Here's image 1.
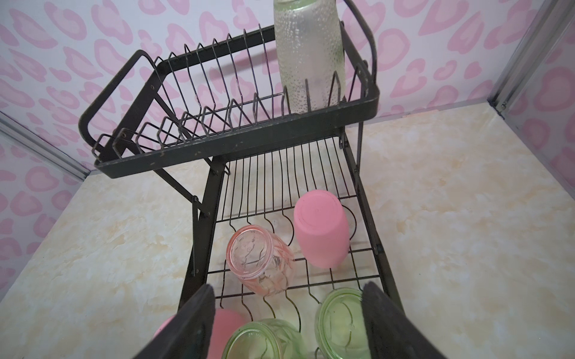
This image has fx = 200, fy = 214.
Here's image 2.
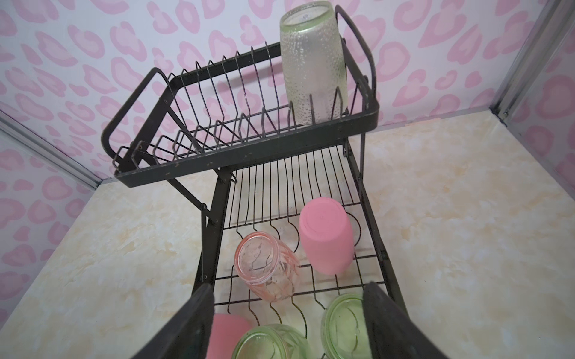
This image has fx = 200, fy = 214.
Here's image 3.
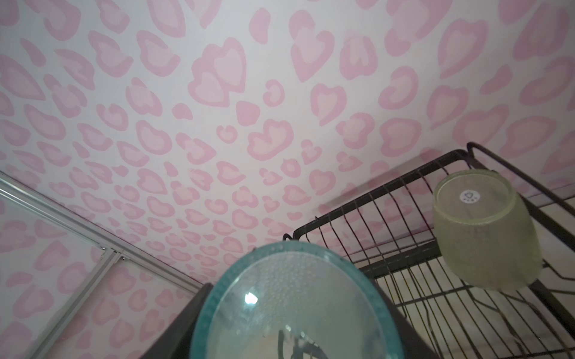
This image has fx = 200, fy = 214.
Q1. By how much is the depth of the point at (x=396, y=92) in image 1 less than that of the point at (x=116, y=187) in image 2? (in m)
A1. 0.185 metres

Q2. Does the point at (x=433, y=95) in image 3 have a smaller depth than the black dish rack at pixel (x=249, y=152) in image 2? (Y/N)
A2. N

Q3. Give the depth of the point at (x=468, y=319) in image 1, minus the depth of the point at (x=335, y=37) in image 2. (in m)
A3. 0.059 metres

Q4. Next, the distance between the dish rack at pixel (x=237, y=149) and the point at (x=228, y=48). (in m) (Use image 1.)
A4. 0.207 metres

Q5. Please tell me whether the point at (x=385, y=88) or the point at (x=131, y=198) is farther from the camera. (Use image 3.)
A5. the point at (x=131, y=198)

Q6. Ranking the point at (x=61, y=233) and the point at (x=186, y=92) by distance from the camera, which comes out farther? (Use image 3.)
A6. the point at (x=61, y=233)

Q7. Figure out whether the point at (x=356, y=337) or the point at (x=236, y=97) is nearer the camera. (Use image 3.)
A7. the point at (x=356, y=337)

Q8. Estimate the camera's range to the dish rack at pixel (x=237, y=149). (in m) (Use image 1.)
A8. 0.178 metres

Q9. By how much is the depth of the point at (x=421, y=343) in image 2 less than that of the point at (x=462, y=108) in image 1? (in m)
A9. 0.372 metres

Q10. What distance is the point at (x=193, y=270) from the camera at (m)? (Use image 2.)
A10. 0.402 metres

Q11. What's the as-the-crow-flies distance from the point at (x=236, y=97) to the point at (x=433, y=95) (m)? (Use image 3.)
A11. 0.312 metres

